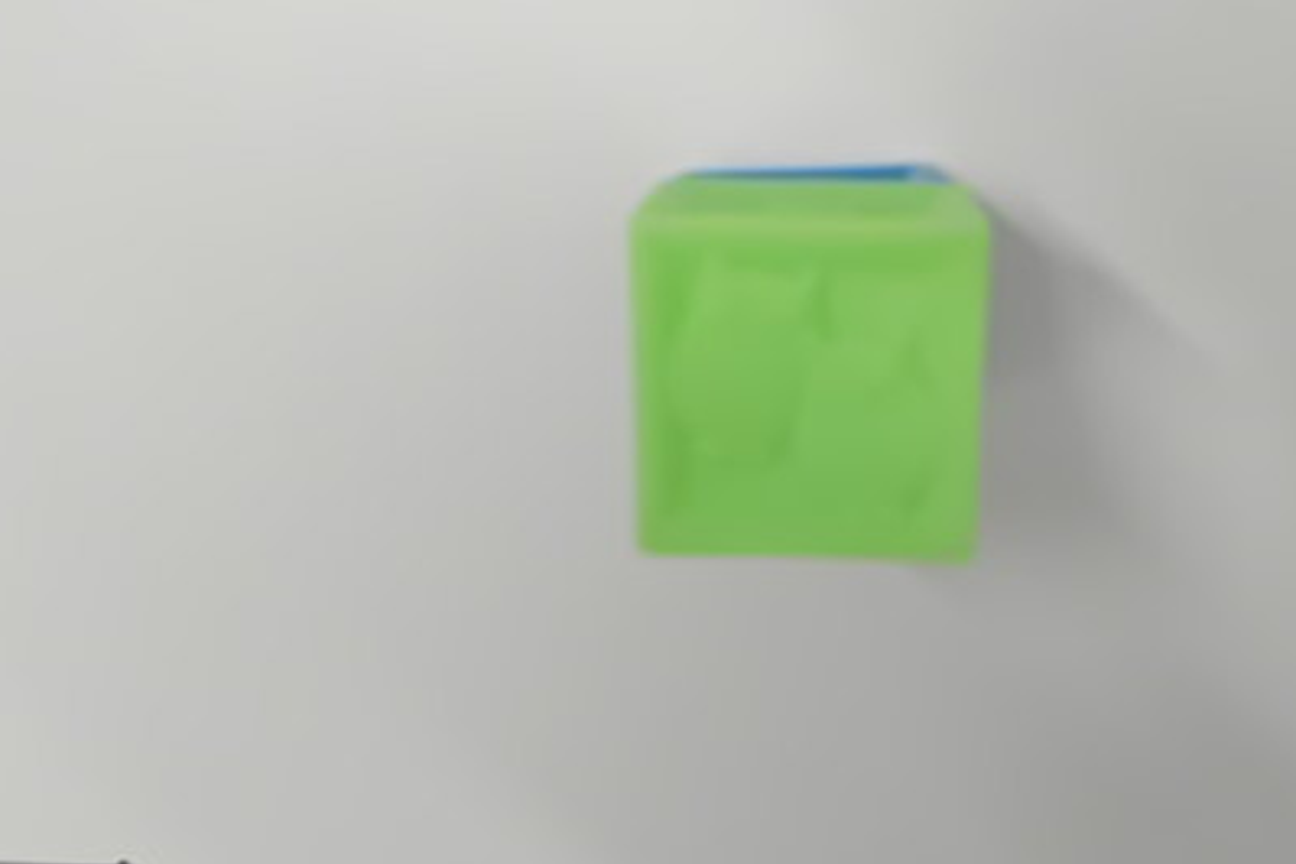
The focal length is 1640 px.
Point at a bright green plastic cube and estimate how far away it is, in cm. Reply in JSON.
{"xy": [807, 303], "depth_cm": 25.0}
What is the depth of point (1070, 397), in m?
0.359
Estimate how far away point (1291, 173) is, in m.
0.346
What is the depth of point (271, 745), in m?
0.381
